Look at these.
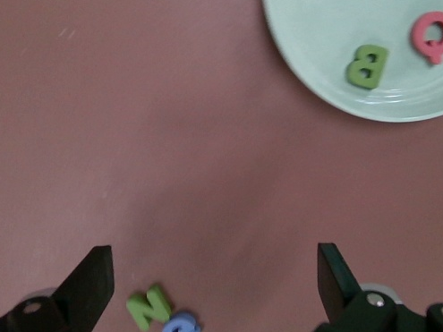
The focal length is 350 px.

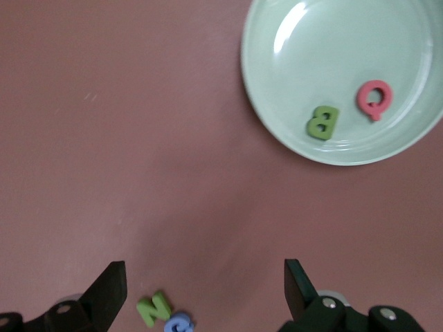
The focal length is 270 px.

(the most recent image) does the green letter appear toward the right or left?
Right
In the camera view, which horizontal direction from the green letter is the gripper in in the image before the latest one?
Left
